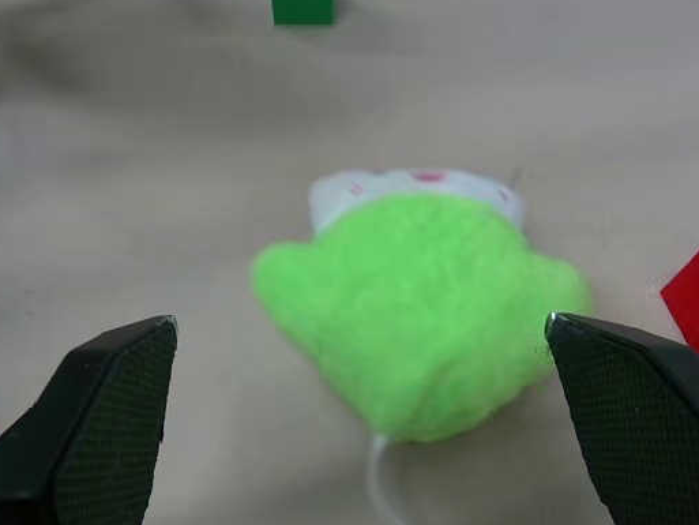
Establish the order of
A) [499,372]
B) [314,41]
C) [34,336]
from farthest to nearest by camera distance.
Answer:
[314,41]
[34,336]
[499,372]

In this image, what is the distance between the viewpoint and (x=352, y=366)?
0.452ft

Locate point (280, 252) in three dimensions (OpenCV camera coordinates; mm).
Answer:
(-21, -3, 160)

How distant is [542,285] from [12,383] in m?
0.161

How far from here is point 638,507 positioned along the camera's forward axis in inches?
3.03

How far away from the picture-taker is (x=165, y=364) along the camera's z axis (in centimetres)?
9.4

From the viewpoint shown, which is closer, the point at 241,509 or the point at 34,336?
the point at 241,509

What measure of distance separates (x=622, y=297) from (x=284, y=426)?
12.0 centimetres

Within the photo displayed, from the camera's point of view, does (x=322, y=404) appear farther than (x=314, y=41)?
No

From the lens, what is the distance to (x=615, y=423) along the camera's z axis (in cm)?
8.3

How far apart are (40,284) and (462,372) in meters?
0.148

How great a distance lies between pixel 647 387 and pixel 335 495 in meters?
0.091

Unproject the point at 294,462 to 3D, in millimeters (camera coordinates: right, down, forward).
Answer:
(-15, 55, 147)

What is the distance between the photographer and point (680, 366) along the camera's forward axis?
7.5 centimetres

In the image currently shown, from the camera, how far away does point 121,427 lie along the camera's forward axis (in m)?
0.072

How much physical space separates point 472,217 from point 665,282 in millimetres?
88

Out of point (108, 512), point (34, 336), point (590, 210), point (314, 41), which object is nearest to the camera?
point (108, 512)

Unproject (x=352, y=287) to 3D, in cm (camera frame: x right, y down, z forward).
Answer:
(0.1, 0.6, 14.1)

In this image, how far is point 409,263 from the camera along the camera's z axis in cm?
13.9

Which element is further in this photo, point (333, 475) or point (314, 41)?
point (314, 41)

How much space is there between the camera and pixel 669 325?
0.182 meters

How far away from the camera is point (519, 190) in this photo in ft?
0.698

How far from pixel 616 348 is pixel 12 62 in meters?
0.293
